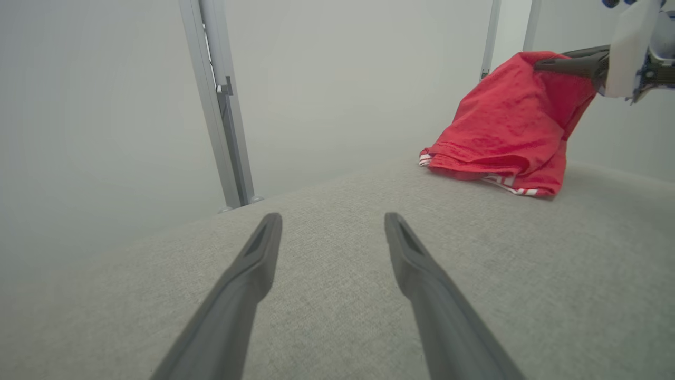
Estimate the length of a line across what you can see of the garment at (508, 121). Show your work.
Real span ~ 15.8 cm
Edges: (487, 179), (535, 51)
Span in the image = sqrt((535 - 487)**2 + (179 - 51)**2) = 137 px
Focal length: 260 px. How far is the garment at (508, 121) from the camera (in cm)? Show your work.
Depth = focal length * real span / span in the image = 260 * 15.8 / 137 = 30.0 cm
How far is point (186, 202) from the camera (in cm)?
50.1
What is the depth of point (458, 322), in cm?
6.1
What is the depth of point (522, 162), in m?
0.284
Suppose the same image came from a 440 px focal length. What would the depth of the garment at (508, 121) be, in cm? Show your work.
Depth = focal length * real span / span in the image = 440 * 15.8 / 137 = 50.7 cm
